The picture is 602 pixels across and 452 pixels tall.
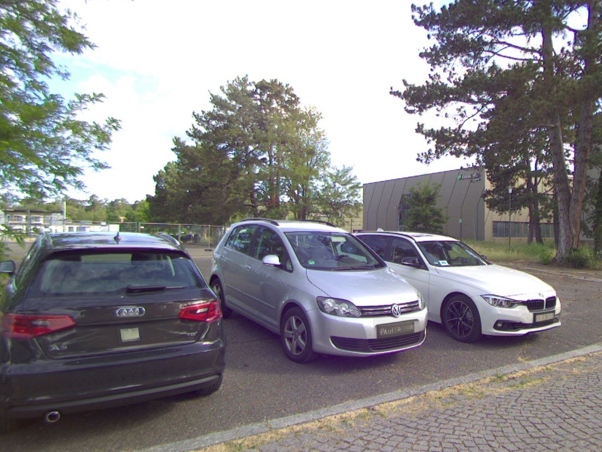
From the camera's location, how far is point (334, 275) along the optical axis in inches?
207

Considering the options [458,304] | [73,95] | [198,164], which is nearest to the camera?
[458,304]

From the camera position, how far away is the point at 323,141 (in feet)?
148

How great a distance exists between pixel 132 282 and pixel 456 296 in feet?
14.6

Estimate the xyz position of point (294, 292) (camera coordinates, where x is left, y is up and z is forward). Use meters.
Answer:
(0.06, -0.74, 5.21)

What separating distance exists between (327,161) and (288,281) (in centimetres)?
4268

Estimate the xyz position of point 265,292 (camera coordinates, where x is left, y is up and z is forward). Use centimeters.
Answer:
(44, -82, 583)

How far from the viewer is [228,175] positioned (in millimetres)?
48104

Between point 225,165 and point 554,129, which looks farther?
point 225,165

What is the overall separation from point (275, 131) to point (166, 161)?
1377 inches

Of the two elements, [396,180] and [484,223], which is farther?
[396,180]

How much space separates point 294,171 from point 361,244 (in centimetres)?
3632

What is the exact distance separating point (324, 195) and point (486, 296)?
3950 cm

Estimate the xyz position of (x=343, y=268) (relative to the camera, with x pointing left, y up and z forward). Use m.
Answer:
(-0.53, -0.50, 5.50)

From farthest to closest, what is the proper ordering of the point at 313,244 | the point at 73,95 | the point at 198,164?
the point at 198,164, the point at 73,95, the point at 313,244

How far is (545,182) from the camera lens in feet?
126

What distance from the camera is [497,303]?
232 inches

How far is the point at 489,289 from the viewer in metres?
5.92

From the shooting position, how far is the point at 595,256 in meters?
17.6

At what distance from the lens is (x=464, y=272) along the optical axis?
629cm

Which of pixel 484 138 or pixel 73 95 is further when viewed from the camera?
pixel 484 138

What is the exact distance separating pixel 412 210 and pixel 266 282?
1704 inches

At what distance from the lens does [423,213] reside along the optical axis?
47.7 metres
